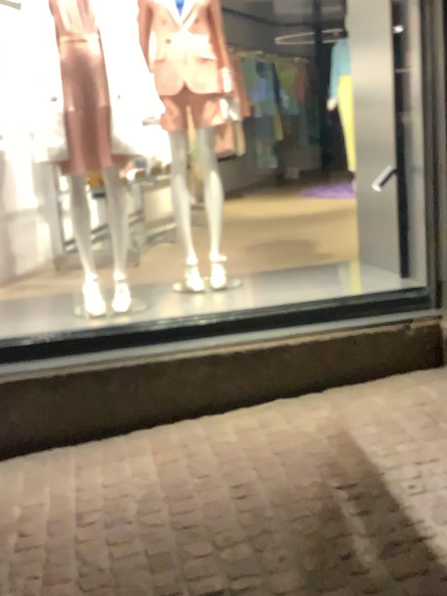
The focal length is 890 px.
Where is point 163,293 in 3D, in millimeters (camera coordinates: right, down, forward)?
(-292, -21, 4343)

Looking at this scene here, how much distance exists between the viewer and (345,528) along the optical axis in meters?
2.75

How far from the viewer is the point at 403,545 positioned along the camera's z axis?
8.55ft

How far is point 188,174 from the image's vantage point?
448 cm

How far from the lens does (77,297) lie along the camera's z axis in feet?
13.6

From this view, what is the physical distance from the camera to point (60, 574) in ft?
8.99

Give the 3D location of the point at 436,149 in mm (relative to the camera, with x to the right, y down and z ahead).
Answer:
(959, -671, 3957)

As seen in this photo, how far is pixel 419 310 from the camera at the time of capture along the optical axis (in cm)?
410

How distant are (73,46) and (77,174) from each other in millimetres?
566

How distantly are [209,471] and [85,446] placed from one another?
0.67 m

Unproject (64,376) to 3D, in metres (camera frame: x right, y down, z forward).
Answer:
(-0.67, 0.33, 3.77)

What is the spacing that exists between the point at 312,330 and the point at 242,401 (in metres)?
0.44

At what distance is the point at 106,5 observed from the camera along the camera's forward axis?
13.2 ft

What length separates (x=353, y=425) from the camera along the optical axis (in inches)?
139

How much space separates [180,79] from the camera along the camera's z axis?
14.4 ft
